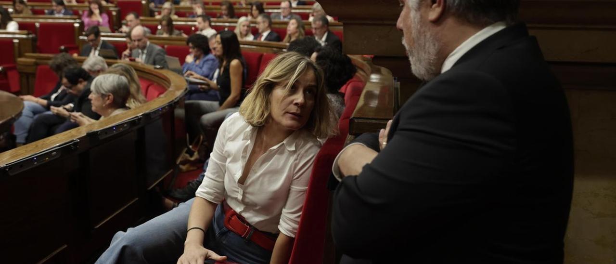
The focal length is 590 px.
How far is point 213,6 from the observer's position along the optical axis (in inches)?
307

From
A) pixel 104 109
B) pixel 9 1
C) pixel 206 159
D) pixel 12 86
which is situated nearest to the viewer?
pixel 104 109

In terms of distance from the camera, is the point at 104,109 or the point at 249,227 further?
the point at 104,109

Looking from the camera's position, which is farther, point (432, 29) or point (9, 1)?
point (9, 1)

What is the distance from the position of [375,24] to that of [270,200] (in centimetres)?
42

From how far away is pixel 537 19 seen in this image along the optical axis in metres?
0.93

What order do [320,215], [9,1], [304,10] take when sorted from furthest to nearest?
[9,1]
[304,10]
[320,215]

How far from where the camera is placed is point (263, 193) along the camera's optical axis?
3.97ft

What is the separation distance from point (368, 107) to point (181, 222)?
0.50 meters

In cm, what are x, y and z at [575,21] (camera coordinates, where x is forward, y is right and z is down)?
(92, 42, -17)

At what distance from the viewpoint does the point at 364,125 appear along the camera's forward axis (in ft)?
3.47

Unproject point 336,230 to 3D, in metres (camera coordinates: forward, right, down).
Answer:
(0.66, 0.03, 0.11)

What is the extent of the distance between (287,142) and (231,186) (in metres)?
0.16

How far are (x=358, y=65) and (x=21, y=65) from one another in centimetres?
310

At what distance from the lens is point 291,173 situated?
120 cm

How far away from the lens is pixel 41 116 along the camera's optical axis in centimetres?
330

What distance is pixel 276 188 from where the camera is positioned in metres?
1.20

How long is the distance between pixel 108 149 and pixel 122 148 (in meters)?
0.12

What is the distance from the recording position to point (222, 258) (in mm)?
1191

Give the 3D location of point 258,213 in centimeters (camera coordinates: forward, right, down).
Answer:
(123, -10, 17)

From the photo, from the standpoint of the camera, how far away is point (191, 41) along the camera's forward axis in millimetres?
4078

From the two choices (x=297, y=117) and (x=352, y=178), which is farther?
(x=297, y=117)
